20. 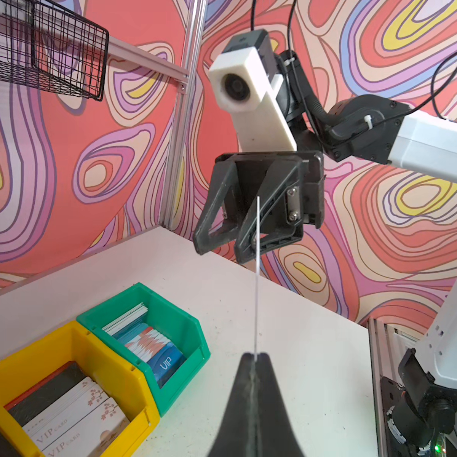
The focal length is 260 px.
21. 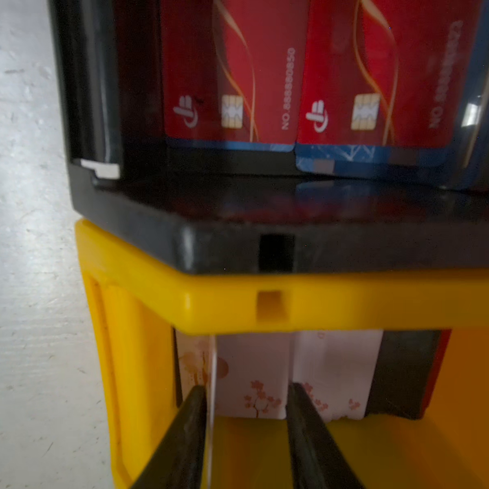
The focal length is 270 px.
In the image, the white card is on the right.
